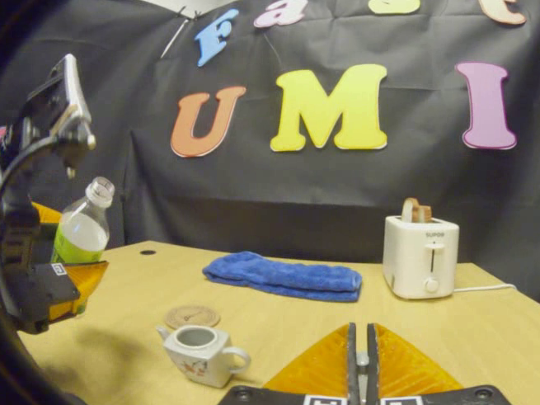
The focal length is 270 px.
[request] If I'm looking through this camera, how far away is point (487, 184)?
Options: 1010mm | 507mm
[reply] 507mm
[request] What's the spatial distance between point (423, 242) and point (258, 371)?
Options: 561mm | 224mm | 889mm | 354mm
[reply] 354mm
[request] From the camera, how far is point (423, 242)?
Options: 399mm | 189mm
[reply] 399mm
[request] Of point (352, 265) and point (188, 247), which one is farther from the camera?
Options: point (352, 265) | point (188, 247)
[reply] point (188, 247)
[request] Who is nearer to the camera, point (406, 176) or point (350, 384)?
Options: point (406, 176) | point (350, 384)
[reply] point (350, 384)
